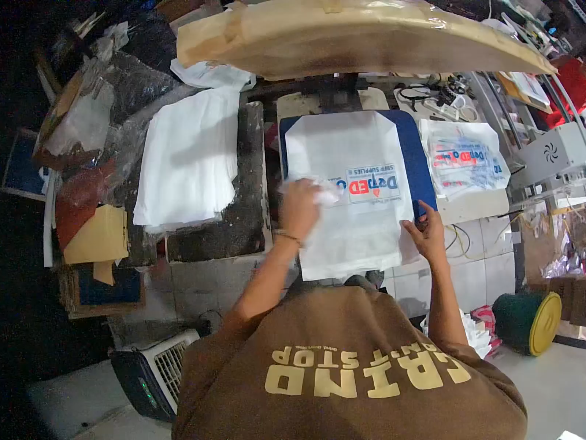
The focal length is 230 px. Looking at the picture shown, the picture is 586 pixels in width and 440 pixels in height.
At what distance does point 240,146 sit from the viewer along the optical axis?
0.725m

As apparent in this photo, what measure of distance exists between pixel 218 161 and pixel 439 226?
22.96 inches

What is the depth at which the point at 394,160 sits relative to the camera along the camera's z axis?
0.510 metres

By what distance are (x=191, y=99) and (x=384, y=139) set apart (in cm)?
62.1

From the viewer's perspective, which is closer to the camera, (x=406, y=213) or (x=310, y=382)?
(x=310, y=382)

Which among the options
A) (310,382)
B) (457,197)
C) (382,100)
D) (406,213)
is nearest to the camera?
(310,382)

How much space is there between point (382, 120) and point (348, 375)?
567 millimetres

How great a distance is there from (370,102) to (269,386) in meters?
0.818

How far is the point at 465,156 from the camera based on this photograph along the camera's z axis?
582mm

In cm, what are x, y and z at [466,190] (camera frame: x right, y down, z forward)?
(57.8, -10.4, 58.7)

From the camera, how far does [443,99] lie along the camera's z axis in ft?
2.003

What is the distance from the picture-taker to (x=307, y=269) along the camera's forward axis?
50.8 cm

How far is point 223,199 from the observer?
58.1cm

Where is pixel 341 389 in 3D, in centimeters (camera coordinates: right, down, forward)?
(4.4, 17.9, 18.3)

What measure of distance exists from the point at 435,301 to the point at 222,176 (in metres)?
0.599

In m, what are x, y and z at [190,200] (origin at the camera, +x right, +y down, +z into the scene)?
(-0.287, -0.053, 0.579)

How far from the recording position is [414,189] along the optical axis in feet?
1.679

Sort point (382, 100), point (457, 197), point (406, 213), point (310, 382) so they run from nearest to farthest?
point (310, 382)
point (406, 213)
point (457, 197)
point (382, 100)

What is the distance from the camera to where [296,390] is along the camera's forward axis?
0.620 ft

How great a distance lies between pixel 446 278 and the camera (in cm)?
38.4

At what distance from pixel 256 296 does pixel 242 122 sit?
60.3 centimetres

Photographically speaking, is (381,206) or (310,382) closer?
(310,382)

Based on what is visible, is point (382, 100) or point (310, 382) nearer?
point (310, 382)
